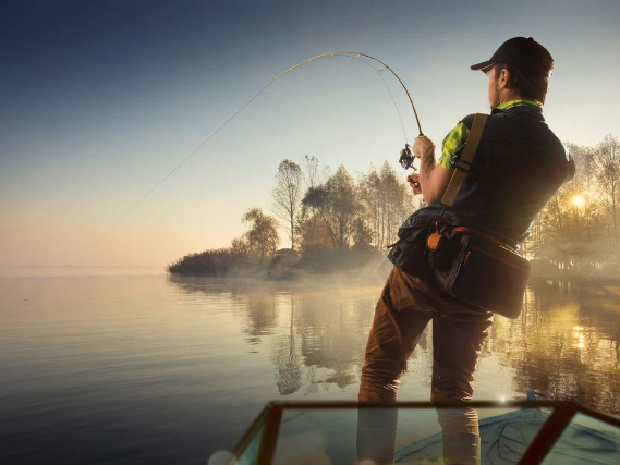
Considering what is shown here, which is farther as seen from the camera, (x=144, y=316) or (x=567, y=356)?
(x=144, y=316)

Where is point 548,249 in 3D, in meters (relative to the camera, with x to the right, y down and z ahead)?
(22.23, 1.63, 42.87)

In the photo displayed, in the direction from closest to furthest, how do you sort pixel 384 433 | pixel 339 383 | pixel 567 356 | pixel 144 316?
pixel 384 433, pixel 339 383, pixel 567 356, pixel 144 316

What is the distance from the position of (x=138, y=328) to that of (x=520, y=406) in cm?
1149

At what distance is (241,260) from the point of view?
46.3 meters

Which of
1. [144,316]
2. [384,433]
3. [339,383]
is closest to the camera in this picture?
[384,433]

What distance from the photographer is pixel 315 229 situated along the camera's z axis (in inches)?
1814

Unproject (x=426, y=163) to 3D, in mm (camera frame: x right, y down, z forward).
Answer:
(625, -368, 2468)

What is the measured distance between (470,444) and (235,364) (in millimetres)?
5919

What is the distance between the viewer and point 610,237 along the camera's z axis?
45.0m

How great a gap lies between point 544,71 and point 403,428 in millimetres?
2077

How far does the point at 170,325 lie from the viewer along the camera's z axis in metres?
11.6

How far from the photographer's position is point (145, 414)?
486 cm

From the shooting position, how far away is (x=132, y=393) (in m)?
5.62

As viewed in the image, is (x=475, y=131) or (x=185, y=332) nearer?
(x=475, y=131)

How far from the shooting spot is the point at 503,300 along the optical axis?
7.17 feet

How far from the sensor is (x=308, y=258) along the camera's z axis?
40.0m

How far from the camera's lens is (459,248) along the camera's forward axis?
7.09ft

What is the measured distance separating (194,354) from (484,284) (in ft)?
22.0

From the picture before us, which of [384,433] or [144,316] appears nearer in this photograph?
[384,433]

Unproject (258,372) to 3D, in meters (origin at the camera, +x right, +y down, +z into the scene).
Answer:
(-0.73, 2.01, 6.59)

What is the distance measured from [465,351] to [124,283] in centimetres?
4024

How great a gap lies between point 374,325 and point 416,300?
28 cm
